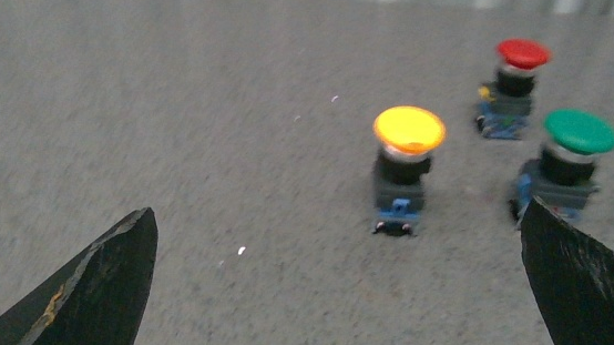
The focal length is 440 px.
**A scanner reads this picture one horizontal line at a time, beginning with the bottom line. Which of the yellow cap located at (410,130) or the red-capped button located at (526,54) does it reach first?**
The yellow cap.

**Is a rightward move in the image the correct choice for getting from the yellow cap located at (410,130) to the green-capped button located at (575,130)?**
Yes.

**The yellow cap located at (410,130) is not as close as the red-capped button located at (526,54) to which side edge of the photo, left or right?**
Right.

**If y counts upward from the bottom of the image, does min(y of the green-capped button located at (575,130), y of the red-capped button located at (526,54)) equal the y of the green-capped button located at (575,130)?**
Yes.

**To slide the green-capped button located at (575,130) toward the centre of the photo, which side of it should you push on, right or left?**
Right.

